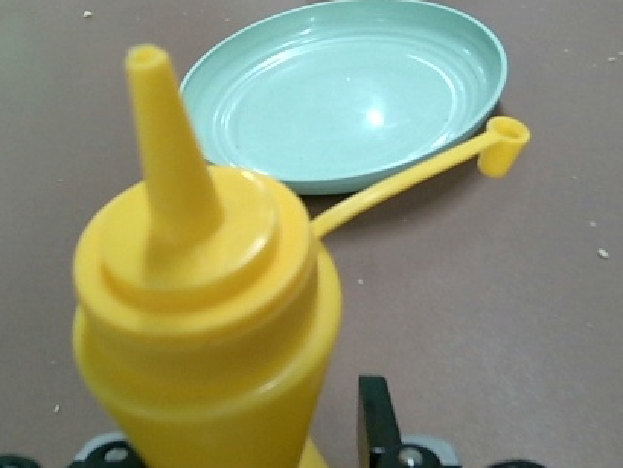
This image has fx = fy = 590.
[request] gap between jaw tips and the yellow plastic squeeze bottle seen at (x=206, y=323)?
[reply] 0.098 m
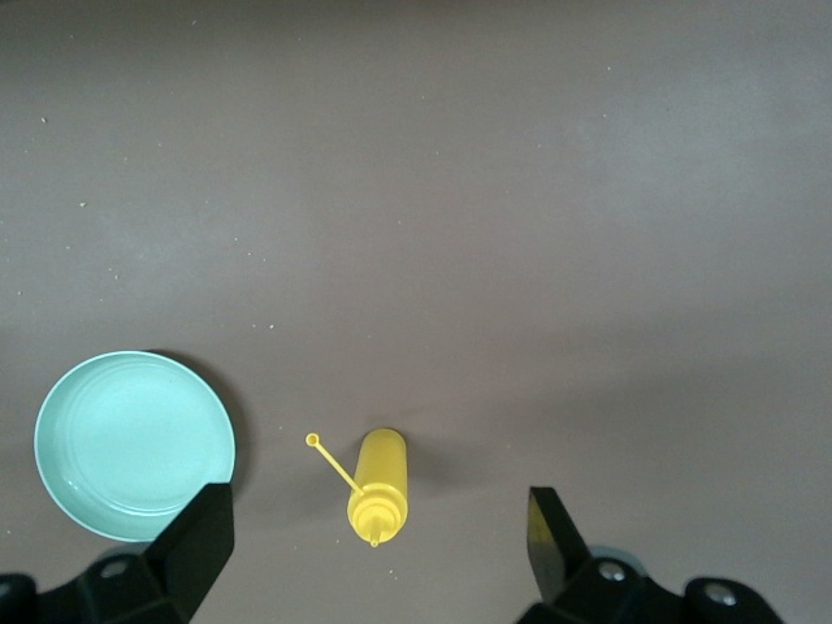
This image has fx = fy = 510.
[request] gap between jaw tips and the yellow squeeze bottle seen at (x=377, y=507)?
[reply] 0.241 m
